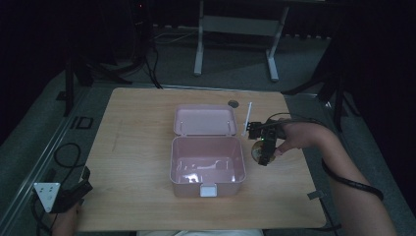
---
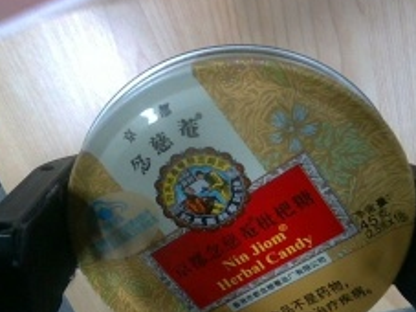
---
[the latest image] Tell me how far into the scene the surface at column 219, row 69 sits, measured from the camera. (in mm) ~70 millimeters
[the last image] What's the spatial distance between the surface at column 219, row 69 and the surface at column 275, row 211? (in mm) ~30 millimeters
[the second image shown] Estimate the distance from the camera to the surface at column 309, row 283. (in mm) ~85 millimeters
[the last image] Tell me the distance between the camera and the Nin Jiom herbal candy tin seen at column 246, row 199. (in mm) ~78 millimeters
